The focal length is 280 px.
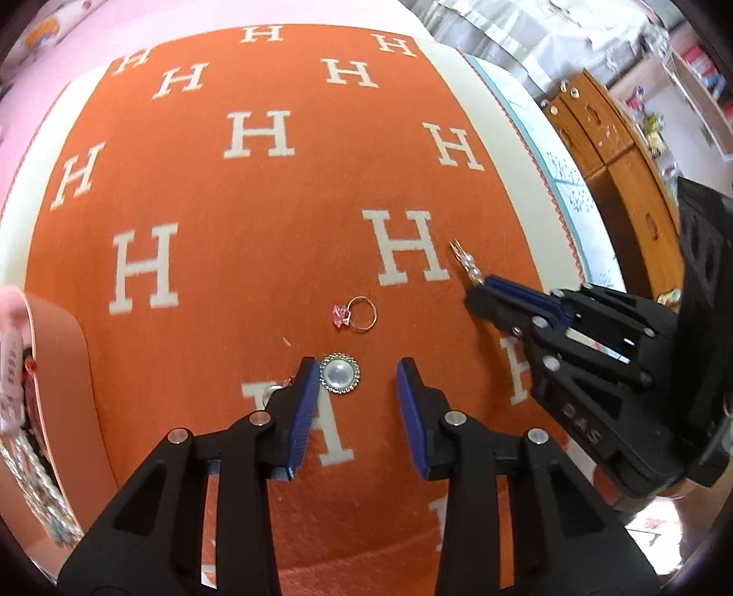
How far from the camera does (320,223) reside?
148mm

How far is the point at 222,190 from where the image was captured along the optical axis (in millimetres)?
138

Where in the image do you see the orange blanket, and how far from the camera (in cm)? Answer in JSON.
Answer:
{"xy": [275, 220], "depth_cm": 14.2}

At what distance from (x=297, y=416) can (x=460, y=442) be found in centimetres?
5.1

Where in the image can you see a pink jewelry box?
(69, 376)

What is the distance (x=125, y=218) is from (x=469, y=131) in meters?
0.271

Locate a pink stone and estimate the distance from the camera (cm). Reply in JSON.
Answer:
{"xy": [355, 314], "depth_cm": 14.0}

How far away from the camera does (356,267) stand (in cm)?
14.7

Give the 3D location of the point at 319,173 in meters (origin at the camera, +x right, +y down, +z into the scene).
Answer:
(-0.024, -0.068, 0.157)

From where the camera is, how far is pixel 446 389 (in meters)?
0.142

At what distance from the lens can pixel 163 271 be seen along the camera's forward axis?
0.118 m

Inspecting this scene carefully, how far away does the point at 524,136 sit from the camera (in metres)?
0.244

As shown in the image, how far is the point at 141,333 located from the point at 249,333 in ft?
0.194

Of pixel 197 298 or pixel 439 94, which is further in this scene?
pixel 439 94

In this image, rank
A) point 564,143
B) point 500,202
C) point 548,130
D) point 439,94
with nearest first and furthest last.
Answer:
point 500,202
point 439,94
point 548,130
point 564,143

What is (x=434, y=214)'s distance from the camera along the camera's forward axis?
17.0 centimetres

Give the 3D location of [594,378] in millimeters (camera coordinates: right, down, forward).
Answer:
(93, 36, 78)

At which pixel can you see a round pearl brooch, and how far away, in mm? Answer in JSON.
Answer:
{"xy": [340, 372], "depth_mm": 129}

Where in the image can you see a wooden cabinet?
(619, 151)

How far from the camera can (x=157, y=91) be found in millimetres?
143

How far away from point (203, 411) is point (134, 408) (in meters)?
0.040
